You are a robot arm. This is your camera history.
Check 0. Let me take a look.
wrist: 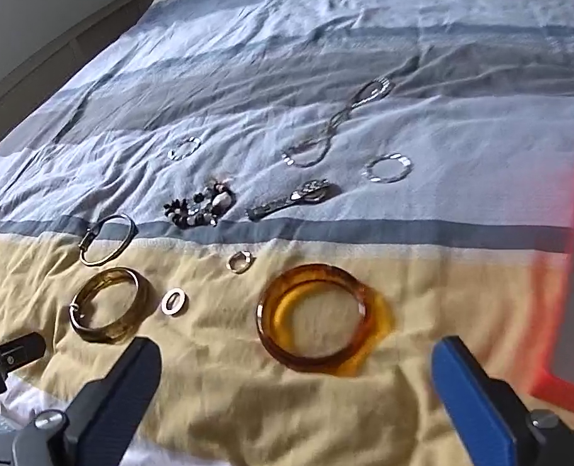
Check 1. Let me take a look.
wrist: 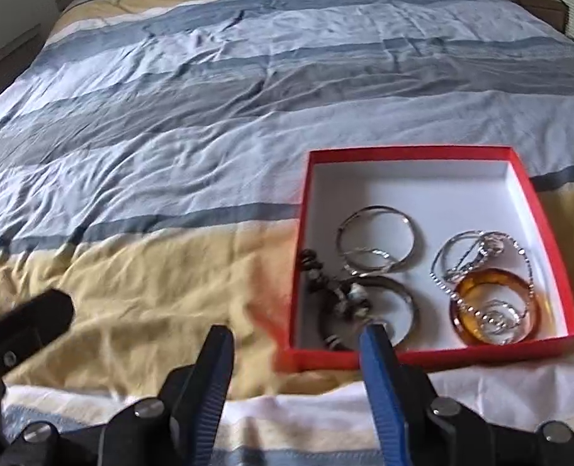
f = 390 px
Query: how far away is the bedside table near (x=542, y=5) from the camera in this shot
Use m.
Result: 1.244 m
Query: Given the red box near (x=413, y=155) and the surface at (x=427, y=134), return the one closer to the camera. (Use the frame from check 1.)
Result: the red box near (x=413, y=155)
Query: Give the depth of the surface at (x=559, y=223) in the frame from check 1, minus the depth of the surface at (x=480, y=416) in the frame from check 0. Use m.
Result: 0.215 m
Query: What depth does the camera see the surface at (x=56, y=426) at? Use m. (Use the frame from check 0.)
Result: 0.067 m
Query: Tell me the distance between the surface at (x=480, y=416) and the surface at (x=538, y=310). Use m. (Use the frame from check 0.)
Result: 0.170 m
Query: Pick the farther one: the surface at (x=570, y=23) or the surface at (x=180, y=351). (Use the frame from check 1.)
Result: the surface at (x=570, y=23)
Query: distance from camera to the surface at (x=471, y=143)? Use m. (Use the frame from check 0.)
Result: 0.321 m
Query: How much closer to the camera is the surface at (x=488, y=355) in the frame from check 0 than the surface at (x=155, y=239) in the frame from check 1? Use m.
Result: 0.168 m
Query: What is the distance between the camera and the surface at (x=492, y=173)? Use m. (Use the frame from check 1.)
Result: 0.349 m
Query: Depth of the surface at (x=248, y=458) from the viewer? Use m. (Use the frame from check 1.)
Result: 0.193 m
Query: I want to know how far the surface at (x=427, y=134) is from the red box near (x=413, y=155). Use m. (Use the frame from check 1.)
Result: 0.082 m
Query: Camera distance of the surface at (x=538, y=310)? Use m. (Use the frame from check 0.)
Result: 0.207 m
